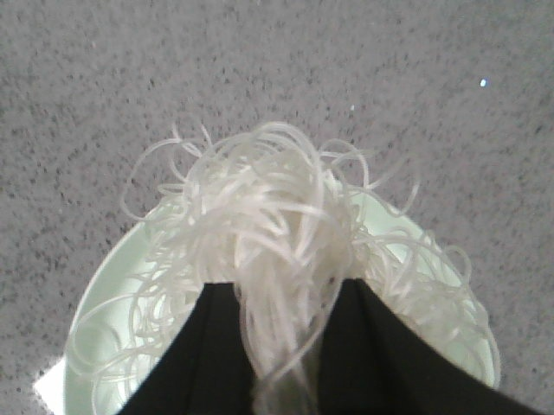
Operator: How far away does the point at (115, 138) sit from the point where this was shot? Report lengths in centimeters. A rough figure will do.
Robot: 27 centimeters.
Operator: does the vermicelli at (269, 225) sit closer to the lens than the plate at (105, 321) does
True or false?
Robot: True.
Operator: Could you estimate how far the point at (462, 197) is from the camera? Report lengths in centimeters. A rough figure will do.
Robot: 26 centimeters.
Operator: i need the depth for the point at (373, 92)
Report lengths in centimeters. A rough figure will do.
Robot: 30 centimeters.
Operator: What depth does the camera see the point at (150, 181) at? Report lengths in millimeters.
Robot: 251 millimeters.
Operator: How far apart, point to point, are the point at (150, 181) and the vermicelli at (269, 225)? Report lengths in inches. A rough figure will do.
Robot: 6 inches.
